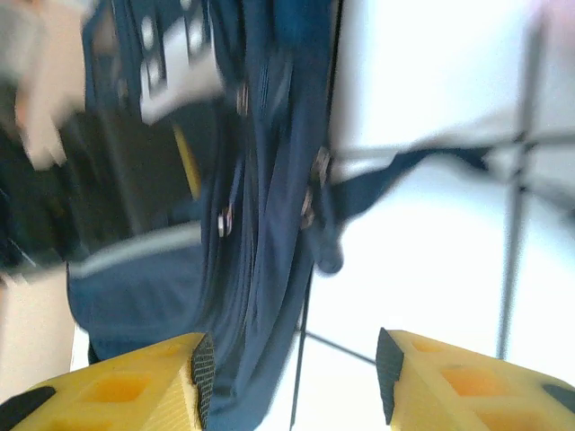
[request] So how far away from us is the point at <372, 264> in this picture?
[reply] 0.172 metres
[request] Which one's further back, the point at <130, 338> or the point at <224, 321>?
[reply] the point at <130, 338>
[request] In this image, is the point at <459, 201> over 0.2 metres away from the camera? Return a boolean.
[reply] false
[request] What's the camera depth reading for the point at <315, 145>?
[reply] 0.178 metres
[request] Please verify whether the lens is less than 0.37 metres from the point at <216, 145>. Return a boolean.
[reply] true
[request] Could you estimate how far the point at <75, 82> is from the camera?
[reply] 0.594 metres
